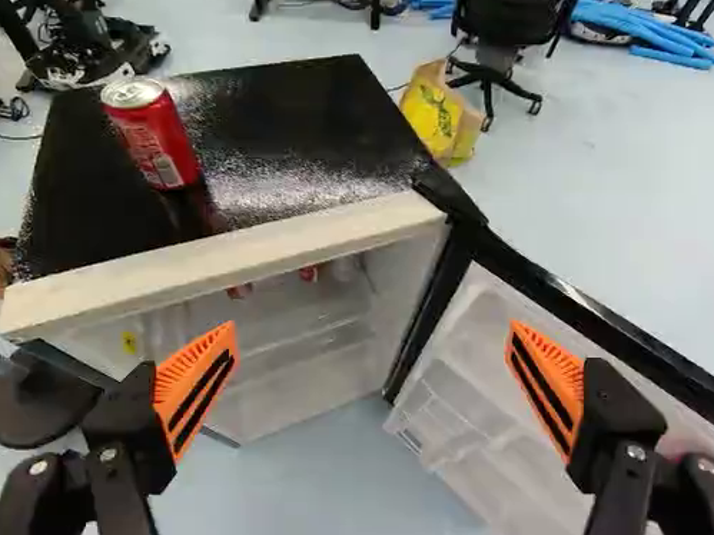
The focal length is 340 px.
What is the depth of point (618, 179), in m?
1.70
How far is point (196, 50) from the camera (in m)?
2.14
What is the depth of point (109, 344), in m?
0.38
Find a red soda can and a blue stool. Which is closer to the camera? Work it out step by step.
Red soda can: pixel (140, 105), depth ~ 30.5 cm
Blue stool: pixel (35, 401), depth ~ 86.3 cm
Compare the depths: 30.5 < 86.3
Closer to the camera: red soda can
